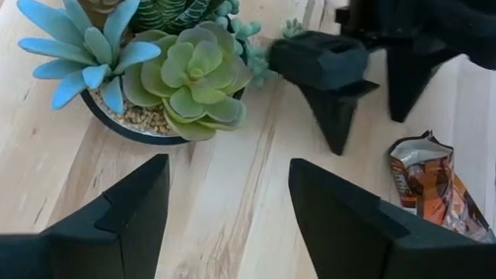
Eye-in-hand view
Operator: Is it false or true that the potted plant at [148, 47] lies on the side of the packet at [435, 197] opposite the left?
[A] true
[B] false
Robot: B
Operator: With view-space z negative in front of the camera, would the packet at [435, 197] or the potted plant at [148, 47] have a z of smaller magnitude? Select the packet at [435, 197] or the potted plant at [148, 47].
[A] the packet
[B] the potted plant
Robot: B
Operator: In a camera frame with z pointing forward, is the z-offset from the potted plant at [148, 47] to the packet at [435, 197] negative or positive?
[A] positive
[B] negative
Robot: A
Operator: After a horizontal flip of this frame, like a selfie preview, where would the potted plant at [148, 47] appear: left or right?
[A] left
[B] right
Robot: B
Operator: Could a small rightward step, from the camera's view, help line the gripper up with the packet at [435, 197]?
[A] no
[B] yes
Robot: B
